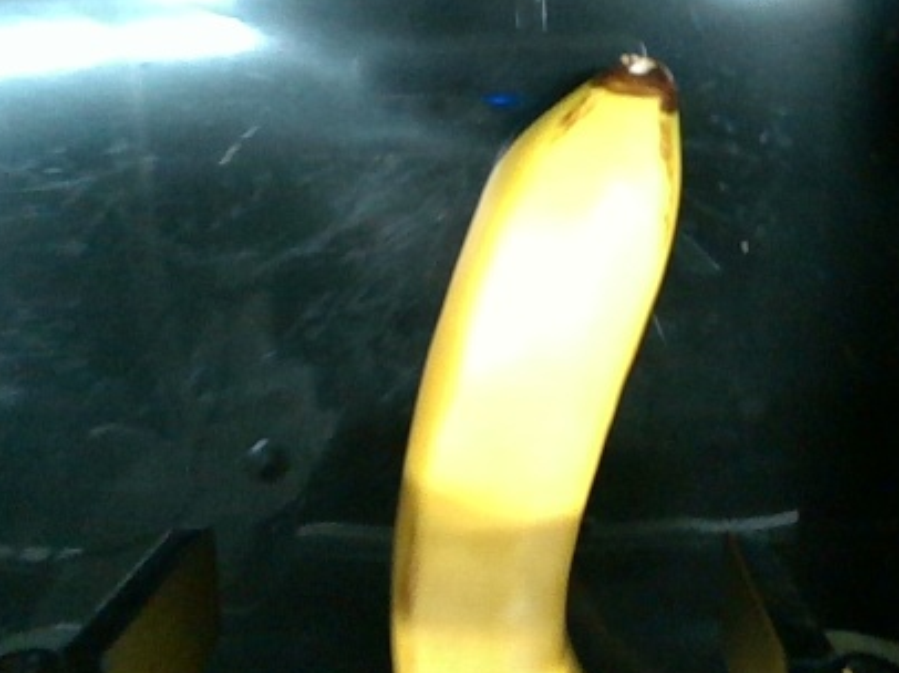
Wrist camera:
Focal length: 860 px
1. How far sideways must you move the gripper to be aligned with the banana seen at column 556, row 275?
Right: 0.6 inches.
